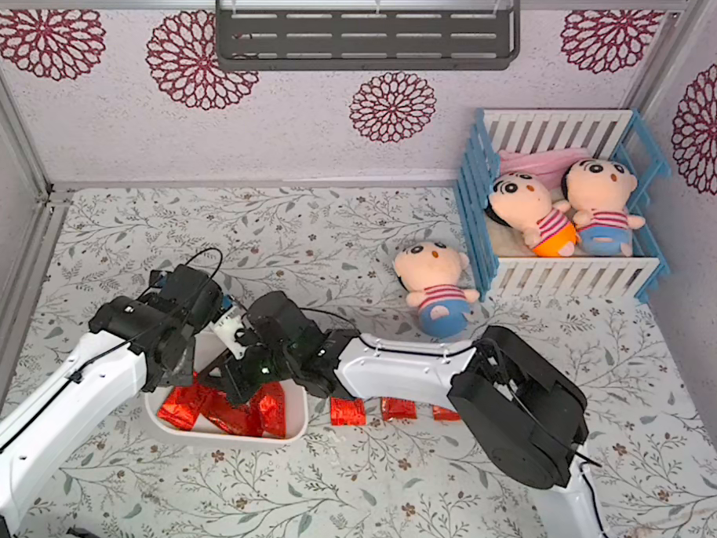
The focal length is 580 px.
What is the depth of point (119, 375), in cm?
52.8
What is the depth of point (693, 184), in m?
0.994
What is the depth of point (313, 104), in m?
1.145
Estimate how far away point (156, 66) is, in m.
1.070
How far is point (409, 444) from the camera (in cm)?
89.0
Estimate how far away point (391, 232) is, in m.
1.167
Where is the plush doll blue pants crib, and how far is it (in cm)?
(602, 190), 101.7 cm
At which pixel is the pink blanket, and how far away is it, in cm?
(552, 166), 112.2 cm
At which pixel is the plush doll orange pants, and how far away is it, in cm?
(522, 200), 103.5 cm
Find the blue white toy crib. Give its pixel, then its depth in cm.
(552, 204), 104.6 cm
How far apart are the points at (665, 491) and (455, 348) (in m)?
0.527
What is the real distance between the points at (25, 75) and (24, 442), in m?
0.820
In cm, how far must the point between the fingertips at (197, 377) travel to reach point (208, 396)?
3.4
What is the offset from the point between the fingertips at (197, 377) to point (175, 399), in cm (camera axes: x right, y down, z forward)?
-2.7, 2.5, -3.1
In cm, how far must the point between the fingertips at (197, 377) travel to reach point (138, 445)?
14.2
